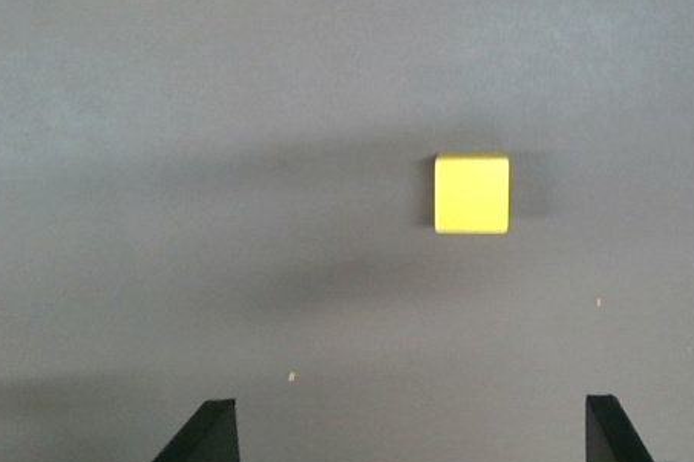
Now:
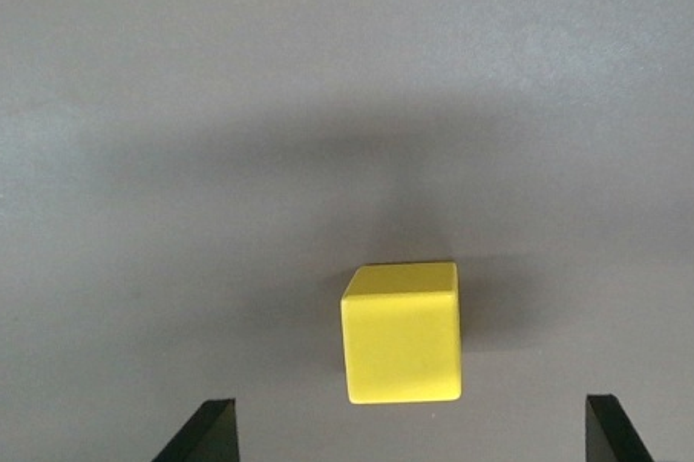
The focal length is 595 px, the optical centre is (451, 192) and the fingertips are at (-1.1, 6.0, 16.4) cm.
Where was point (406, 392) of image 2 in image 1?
[472, 223]
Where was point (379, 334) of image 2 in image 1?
[457, 181]
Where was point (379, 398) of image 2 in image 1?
[453, 227]
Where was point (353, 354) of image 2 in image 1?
[439, 195]
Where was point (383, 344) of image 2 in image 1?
[459, 191]
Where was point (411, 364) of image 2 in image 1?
[477, 205]
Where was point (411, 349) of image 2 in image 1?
[477, 194]
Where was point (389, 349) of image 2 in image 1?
[463, 193]
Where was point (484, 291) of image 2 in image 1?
[526, 173]
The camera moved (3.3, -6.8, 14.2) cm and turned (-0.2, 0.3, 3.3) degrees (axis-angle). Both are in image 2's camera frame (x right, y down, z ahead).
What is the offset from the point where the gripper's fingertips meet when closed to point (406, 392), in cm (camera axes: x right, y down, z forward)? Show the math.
In image 1: (472, 223)
Lens distortion: small
With the camera's turn undone = (472, 223) rotated by (0.2, -0.3, -3.3) degrees = (471, 220)
Shift in y = 220 − 392 = -172 px
Pixels from centre = 220 − 192 = 28 px
Depth = (focal length × move down − pixels from centre × move ahead) / shift = (595 × (-6.8) − 28 × 14.2) / (-172) = (-4046 − 397.6) / (-172) = -4443.6 / (-172) = 25.8 cm
Right of the camera = (x − centre x) × depth / focal length = (406 − 451) × 25.8 / 595 = -2.0 cm
Down from the camera = (y − centre y) × depth / focal length = (392 − 192) × 25.8 / 595 = 8.7 cm
From the fingertips = (right, down, depth) − fingertips = (-2.0, 8.7, 25.8) − (-1.1, 6.0, 16.4) = (-0.9, 2.7, 9.4) cm
Between the fingers? no
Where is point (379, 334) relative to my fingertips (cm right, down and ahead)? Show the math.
In image 1: (457, 181)
Lens distortion: small
With the camera's turn undone = (457, 181) rotated by (0.2, -0.3, -3.3) degrees = (453, 179)
Shift in y = 179 − 334 = -155 px
Pixels from centre = 179 − 192 = -13 px
Depth = (focal length × move down − pixels from centre × move ahead) / shift = (595 × (-6.8) − (-13) × 14.2) / (-155) = (-4046 − (-184.6)) / (-155) = -3861.4 / (-155) = 24.9 cm
Right of the camera = (x − centre x) × depth / focal length = (379 − 451) × 24.9 / 595 = -3.0 cm
Down from the camera = (y − centre y) × depth / focal length = (334 − 192) × 24.9 / 595 = 5.9 cm
From the fingertips = (right, down, depth) − fingertips = (-3.0, 5.9, 24.9) − (-1.1, 6.0, 16.4) = (-1.9, -0.1, 8.5) cm
Between the fingers? no
